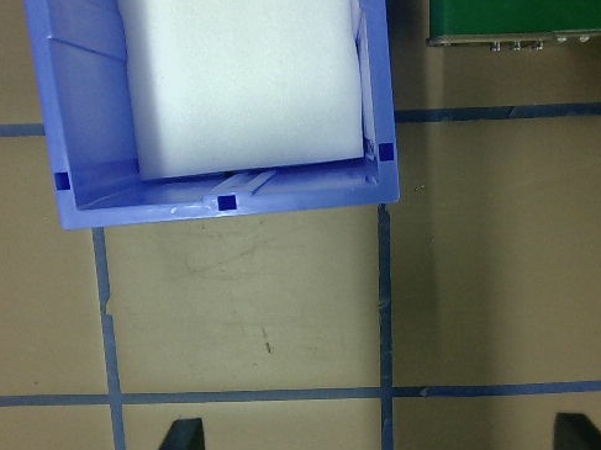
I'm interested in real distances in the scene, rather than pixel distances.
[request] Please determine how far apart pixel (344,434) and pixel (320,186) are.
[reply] My estimate is 10.6 inches.
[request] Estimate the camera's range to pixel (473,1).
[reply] That's 14.6 inches.
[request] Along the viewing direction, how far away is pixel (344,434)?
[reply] The depth is 20.1 inches.
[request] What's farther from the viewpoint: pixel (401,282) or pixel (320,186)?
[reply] Pixel (401,282) sits farther back.
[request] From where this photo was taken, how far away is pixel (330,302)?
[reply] About 19.3 inches from the camera.
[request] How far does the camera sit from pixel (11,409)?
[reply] It's roughly 20.9 inches from the lens.
